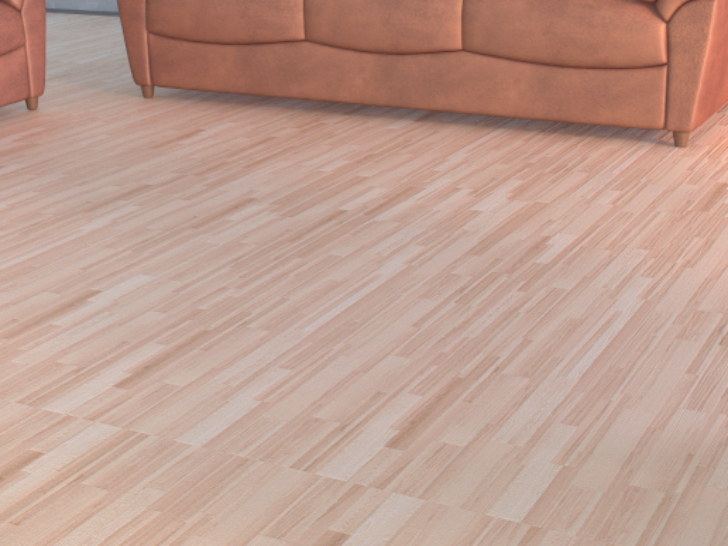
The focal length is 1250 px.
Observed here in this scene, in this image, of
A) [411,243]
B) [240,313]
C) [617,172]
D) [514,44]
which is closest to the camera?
[240,313]

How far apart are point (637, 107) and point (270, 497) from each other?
2196mm

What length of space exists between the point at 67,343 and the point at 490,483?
92cm

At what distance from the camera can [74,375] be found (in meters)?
2.19

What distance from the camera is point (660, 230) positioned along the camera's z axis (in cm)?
288

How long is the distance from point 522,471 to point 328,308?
0.74 m

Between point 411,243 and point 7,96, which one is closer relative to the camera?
point 411,243

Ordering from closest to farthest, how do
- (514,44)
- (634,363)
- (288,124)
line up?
(634,363) < (514,44) < (288,124)

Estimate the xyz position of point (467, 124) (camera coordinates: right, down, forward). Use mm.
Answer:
(330, -471, 3950)

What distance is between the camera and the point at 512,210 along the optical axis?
305 cm

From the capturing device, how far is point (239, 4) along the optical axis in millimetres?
4112

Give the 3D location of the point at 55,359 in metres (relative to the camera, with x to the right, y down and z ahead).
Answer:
(-0.55, 0.15, 2.26)

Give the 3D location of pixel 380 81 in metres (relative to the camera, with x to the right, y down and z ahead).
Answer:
(0.05, -0.61, 3.98)

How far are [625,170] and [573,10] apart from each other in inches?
21.0

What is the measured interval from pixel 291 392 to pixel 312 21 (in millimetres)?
2163

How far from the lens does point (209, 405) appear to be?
2.06 m

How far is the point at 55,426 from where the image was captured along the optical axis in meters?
2.01

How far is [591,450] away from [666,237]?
106 centimetres

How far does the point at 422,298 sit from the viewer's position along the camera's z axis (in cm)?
250

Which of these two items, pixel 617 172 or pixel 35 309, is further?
pixel 617 172

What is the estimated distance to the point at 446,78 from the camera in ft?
12.7

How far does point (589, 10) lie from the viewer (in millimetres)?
3570

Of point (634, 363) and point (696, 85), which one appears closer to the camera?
point (634, 363)
